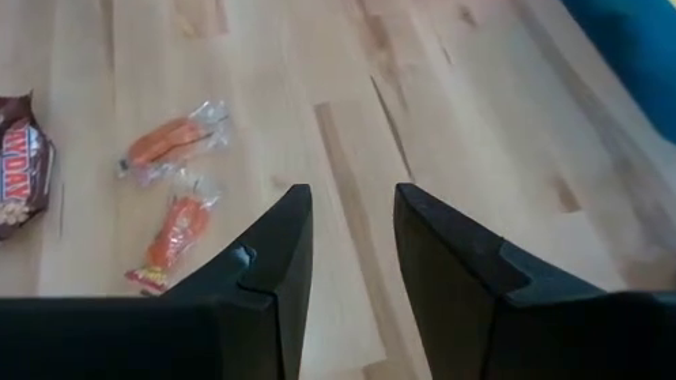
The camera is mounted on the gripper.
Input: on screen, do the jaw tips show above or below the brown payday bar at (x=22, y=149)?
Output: below
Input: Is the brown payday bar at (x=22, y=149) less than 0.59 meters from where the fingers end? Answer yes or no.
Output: yes
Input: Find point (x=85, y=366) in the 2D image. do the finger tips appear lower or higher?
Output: higher
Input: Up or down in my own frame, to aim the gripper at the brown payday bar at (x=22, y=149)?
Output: down
